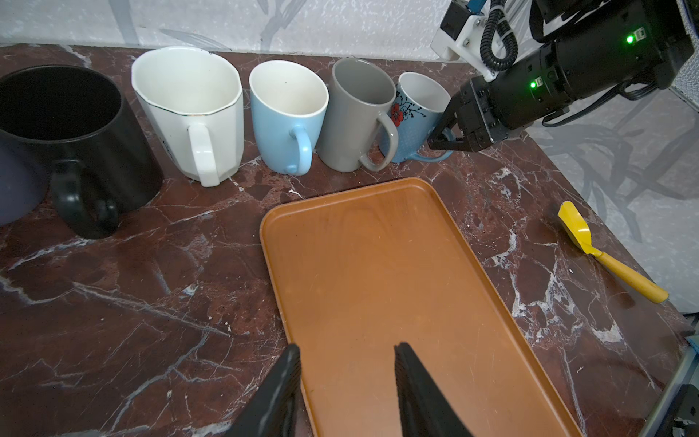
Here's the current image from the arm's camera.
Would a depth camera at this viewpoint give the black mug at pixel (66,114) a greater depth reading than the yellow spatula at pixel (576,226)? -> No
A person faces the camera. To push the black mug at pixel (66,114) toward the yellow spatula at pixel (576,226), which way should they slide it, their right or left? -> Left
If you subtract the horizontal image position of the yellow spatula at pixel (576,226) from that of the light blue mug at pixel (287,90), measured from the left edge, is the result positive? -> No
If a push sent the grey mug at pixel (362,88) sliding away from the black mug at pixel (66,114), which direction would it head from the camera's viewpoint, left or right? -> Right
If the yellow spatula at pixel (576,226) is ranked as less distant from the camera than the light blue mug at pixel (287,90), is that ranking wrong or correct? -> Wrong
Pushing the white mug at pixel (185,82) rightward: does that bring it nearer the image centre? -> Yes
